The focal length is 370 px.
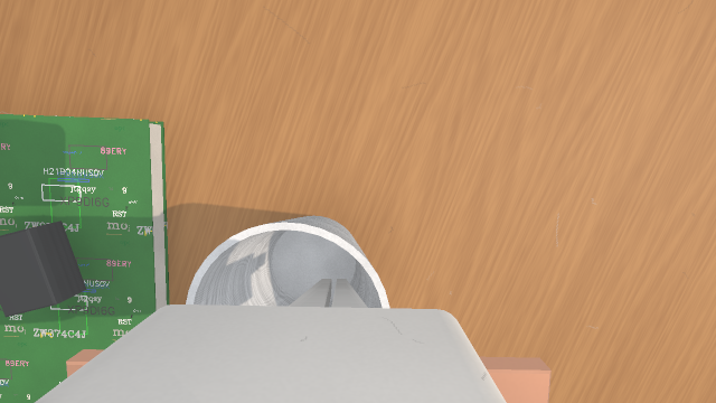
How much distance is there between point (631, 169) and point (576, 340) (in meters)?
0.114

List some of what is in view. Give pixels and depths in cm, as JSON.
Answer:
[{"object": "book", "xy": [101, 230], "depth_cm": 21.9}, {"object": "block", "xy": [37, 269], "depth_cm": 19.8}]

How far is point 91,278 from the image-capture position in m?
0.223

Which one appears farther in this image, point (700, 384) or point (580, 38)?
point (700, 384)

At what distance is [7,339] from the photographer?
0.229 meters

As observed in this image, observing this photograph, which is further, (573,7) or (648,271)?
(648,271)

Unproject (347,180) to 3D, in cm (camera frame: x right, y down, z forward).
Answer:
(-0.7, -1.3, 23.1)

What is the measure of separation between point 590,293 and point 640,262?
36 millimetres

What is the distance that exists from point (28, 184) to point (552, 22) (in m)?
0.317

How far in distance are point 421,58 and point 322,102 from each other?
0.064m

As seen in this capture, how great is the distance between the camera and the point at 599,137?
22.6 cm

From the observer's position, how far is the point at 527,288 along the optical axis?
239 millimetres

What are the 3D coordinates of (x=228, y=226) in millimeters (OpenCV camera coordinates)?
(-81, 16, 236)

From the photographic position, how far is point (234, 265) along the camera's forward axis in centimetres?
17.8

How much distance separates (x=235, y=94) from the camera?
0.225 metres

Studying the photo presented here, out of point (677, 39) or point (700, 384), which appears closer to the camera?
point (677, 39)

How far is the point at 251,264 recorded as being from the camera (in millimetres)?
202

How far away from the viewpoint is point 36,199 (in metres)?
0.217
